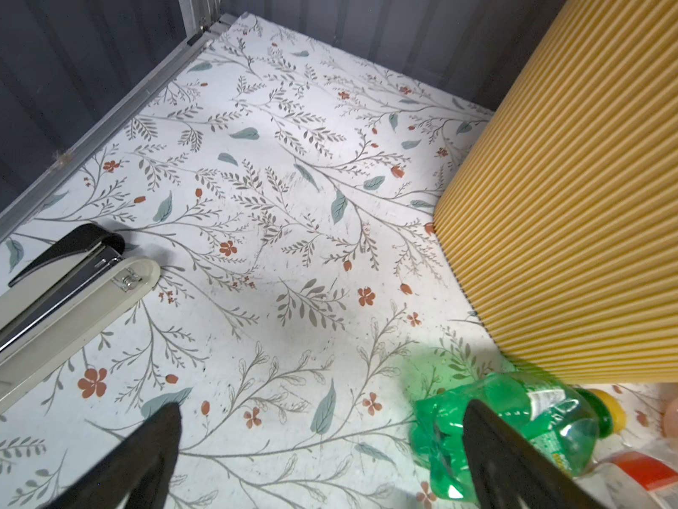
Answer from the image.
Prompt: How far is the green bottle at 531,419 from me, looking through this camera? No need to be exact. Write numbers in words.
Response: One hundred ninety-four millimetres.

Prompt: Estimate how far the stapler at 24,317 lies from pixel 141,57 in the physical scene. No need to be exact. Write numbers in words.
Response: Three hundred fifty-one millimetres.

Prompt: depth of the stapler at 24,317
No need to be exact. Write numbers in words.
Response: One hundred sixty-nine millimetres.

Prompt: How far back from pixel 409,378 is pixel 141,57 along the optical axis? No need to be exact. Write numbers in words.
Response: One hundred thirty-four millimetres.

